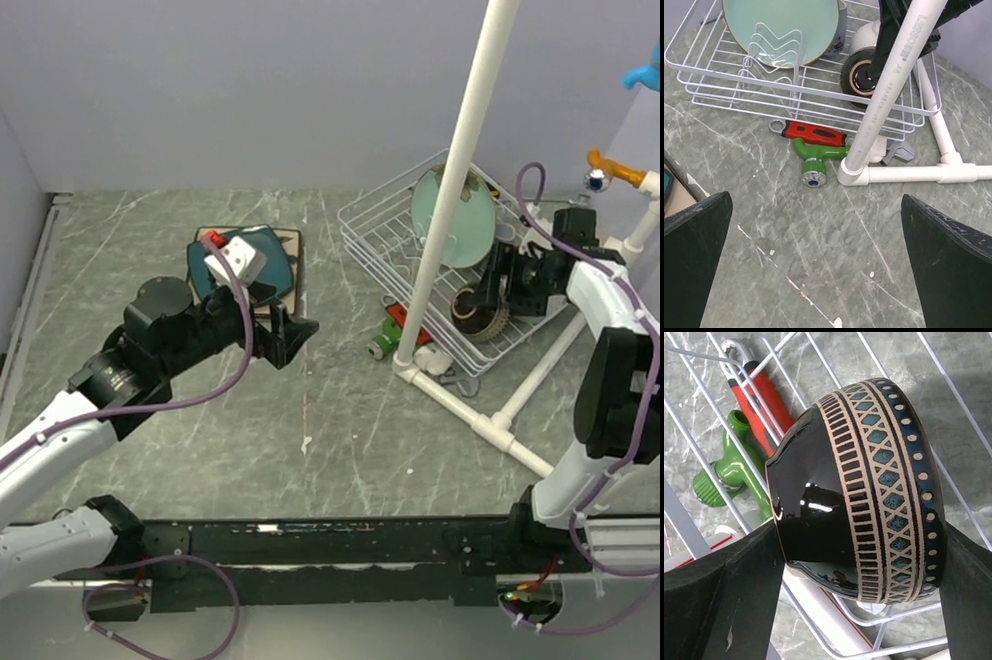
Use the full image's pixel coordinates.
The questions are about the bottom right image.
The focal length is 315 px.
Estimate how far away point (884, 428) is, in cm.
11.3
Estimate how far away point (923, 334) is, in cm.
19.4
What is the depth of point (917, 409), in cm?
21.3
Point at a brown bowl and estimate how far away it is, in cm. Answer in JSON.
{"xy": [857, 482], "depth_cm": 10.9}
